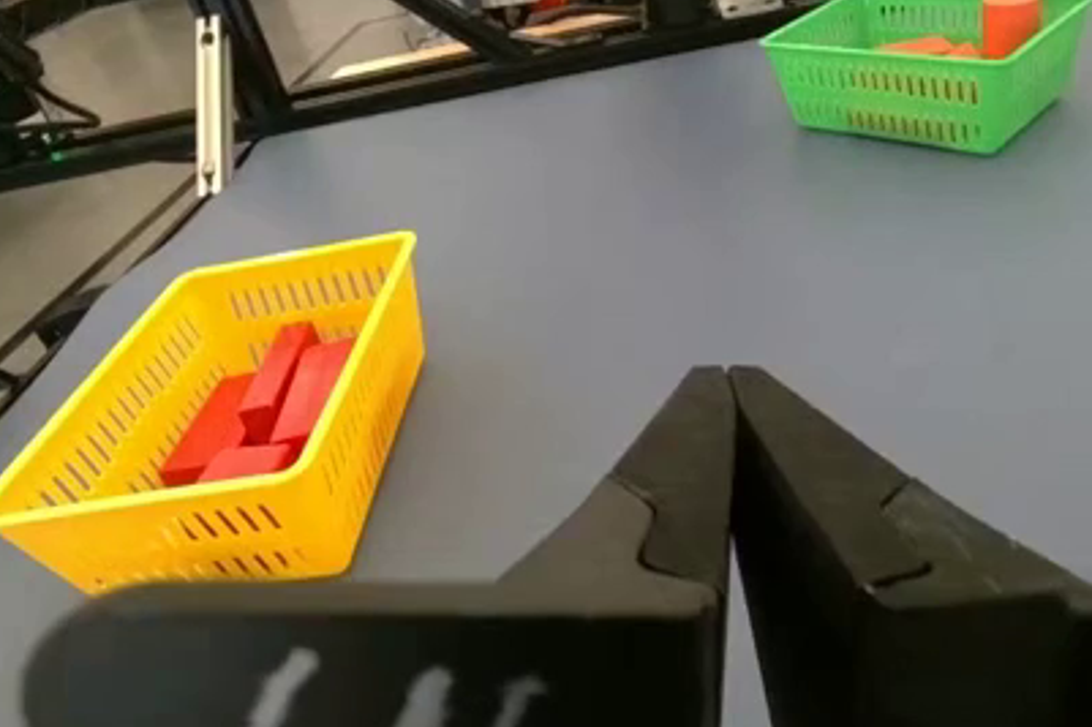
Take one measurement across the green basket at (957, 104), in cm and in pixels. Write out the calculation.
Actual span ~ 15.8 cm
Edge pixels: (774, 67), (1071, 72)
Span in pixels = sqrt((1071 - 774)**2 + (72 - 67)**2) = 297 px
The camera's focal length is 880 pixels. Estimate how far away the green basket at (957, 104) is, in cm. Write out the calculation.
Depth = focal length * actual span / span in pixels = 880 * 15.8 / 297 = 46.8 cm
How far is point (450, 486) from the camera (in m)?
0.312
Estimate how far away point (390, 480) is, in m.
0.321
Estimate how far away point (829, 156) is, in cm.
48.3
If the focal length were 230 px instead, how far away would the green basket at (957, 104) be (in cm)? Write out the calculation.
Depth = focal length * actual span / span in pixels = 230 * 15.8 / 297 = 12.2 cm
